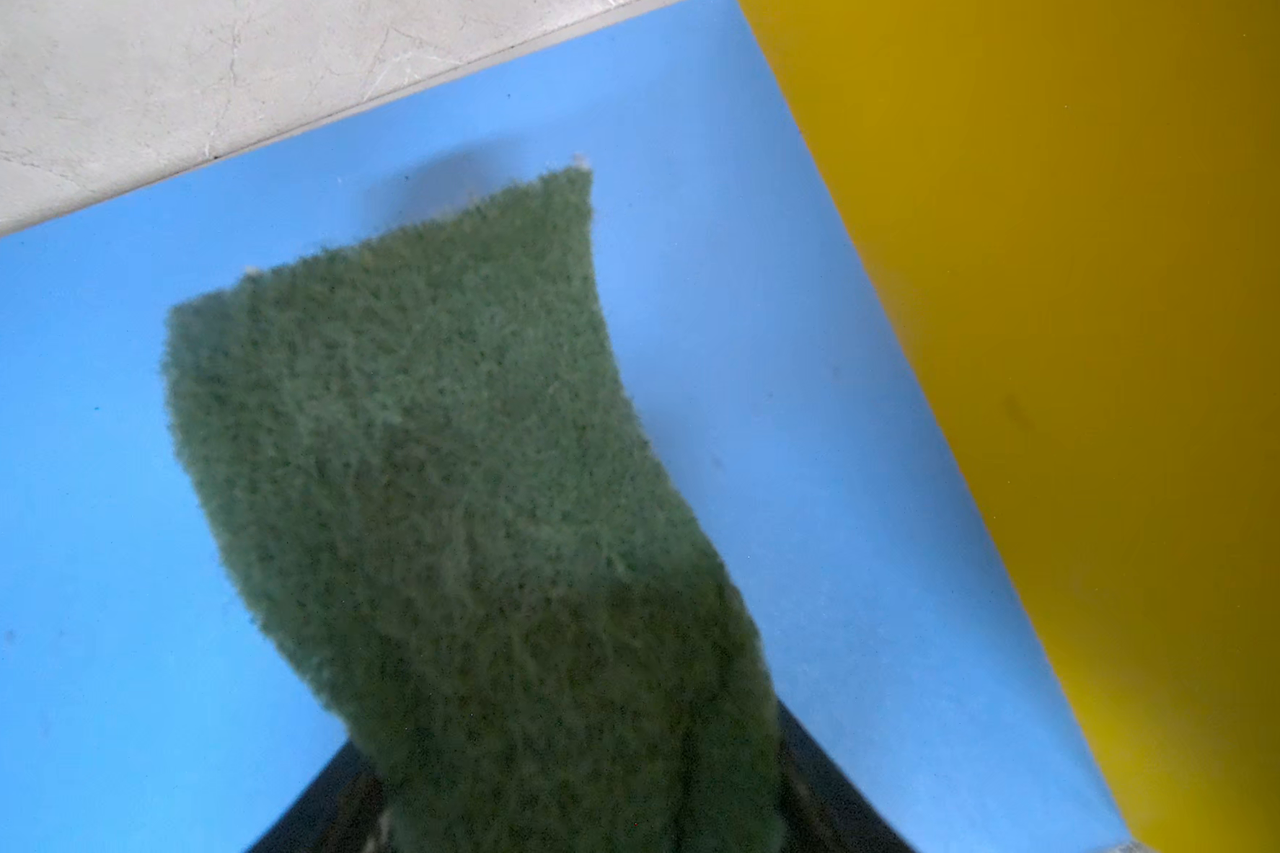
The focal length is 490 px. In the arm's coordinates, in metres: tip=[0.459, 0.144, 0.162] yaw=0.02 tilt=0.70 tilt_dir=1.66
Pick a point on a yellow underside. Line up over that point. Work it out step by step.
Yellow underside: pixel (1057, 145)
Going straight down, the gripper lands at: (579, 687)
Offset right in the image: about 0.073 m
Offset up in the image: about 0.079 m
Image right, in the arm's axes = (cos(yaw), sin(yaw)) = (cos(0.02), sin(0.02)) = (1.000, 0.020)
Image up, in the arm's axes = (-sin(yaw), cos(yaw)) = (-0.020, 1.000)
Move = offset right * image right + offset up * image up = 0.073 * (1.000, 0.020) + 0.079 * (-0.020, 1.000) = (0.071, 0.080) m
Target = tip + move = (0.459, 0.144) + (0.071, 0.080) = (0.530, 0.224) m
Length of the move = sqrt(0.071^2 + 0.080^2) = 0.107 m
Lined up to begin with (within 0.02 m)? 0.107 >= 0.02, so no
